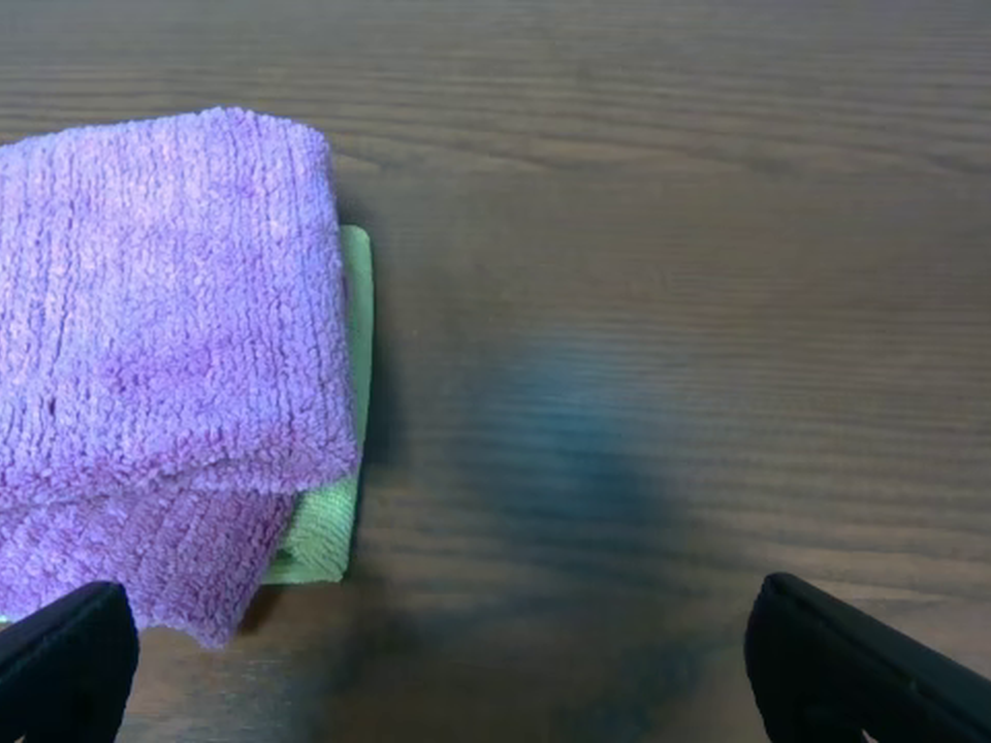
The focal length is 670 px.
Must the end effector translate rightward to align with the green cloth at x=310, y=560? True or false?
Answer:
False.
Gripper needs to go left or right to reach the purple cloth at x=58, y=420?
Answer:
Left.
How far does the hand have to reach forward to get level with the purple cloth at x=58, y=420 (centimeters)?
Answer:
6.2 centimeters.
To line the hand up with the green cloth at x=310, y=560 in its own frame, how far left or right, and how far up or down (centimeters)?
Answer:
Left 3.2 centimeters / down 5.7 centimeters.
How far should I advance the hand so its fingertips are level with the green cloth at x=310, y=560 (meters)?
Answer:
0.074 meters.
